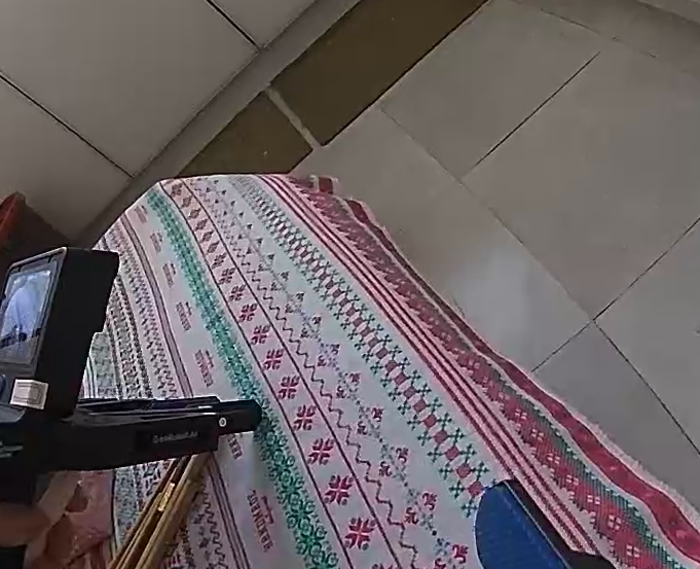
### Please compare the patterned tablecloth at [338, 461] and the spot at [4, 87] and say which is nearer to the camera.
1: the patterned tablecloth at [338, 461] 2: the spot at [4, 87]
1: the patterned tablecloth at [338, 461]

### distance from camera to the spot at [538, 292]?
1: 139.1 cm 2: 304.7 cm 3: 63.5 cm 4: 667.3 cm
3: 63.5 cm

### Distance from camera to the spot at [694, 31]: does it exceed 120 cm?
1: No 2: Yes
1: No

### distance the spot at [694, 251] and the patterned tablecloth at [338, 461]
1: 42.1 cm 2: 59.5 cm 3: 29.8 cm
1: 42.1 cm

